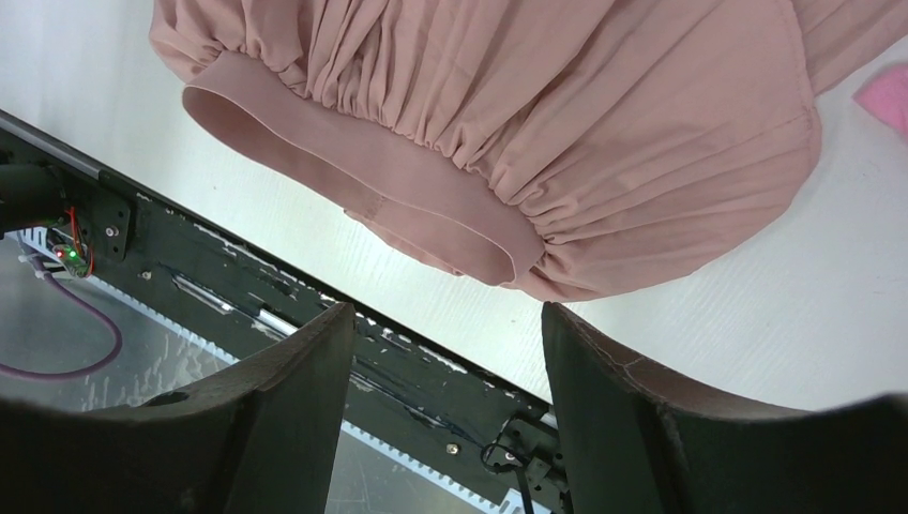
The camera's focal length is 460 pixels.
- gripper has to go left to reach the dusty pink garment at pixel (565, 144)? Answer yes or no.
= no
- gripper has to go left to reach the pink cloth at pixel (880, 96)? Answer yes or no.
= no
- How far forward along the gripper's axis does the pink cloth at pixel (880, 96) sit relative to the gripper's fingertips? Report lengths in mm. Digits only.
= 166
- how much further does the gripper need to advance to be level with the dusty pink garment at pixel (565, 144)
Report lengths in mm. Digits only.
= 154
